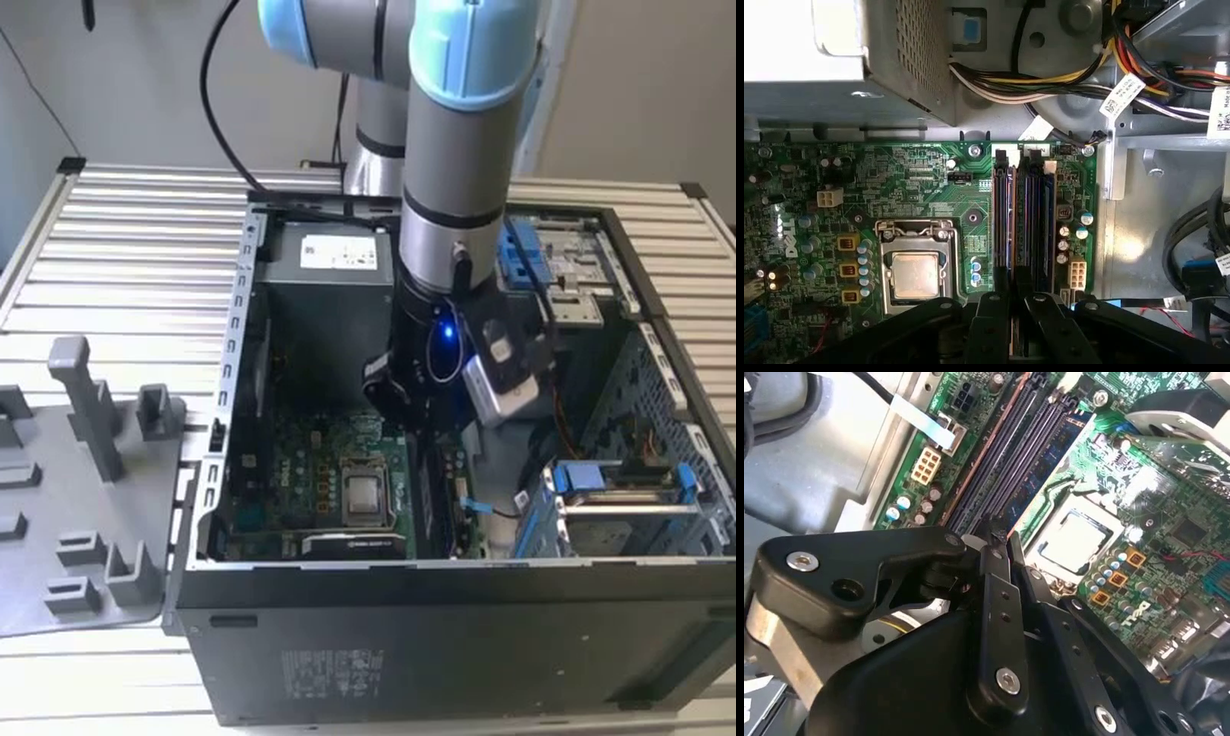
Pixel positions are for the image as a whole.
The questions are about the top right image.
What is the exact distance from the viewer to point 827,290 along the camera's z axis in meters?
0.20

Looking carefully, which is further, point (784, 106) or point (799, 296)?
point (799, 296)

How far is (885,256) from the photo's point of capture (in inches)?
7.67

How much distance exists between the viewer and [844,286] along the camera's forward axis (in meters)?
0.20

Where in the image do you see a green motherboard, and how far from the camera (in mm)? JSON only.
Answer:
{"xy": [927, 174], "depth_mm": 192}

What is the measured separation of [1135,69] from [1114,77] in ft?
0.12

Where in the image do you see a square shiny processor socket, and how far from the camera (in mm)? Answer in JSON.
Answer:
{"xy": [915, 268], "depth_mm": 196}

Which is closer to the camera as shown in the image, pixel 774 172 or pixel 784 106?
pixel 784 106

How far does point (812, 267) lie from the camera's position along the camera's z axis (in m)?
0.20

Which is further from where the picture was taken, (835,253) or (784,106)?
(835,253)

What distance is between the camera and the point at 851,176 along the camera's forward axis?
19.1 centimetres

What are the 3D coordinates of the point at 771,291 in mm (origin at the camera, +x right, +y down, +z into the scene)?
(-147, 72, 201)

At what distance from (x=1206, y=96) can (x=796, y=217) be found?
27.9cm

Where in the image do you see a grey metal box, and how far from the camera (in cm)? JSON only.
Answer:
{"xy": [858, 45], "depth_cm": 4.6}

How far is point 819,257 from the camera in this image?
0.20m

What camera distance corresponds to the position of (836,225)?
0.20 metres

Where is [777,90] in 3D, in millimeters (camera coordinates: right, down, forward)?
(-40, -18, 56)

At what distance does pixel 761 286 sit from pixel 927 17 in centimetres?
20.6

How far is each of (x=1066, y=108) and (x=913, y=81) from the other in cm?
14.3

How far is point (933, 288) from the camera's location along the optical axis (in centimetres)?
19.9
